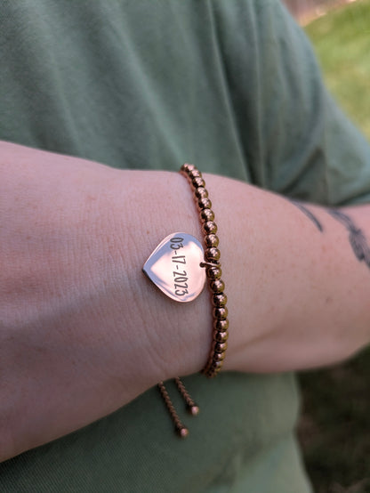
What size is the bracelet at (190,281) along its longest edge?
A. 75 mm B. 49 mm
A. 75 mm
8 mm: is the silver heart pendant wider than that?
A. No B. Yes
B. Yes
